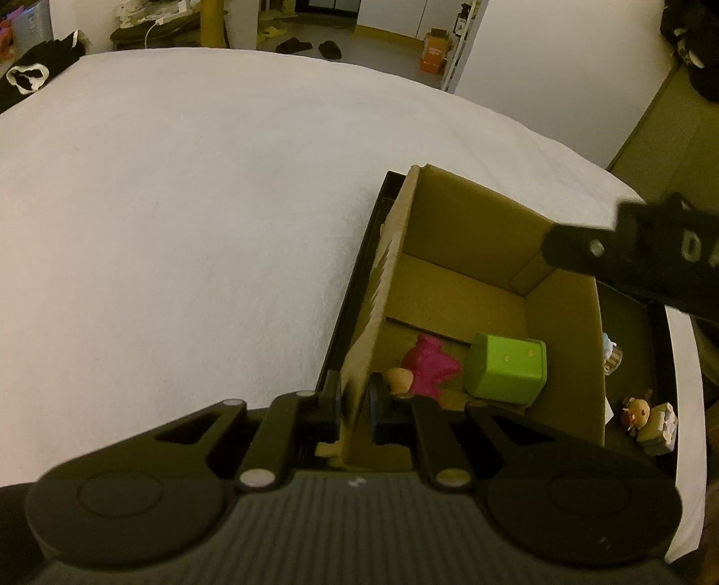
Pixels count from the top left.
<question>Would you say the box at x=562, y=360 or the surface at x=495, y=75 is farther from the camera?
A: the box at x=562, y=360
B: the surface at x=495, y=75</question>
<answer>B</answer>
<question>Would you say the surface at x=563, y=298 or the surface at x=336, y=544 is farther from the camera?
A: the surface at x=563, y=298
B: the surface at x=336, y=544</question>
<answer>A</answer>
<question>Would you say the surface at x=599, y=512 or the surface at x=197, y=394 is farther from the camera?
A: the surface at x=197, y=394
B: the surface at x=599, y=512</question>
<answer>A</answer>
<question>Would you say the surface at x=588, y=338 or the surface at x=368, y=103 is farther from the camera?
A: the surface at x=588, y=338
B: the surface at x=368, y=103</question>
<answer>B</answer>
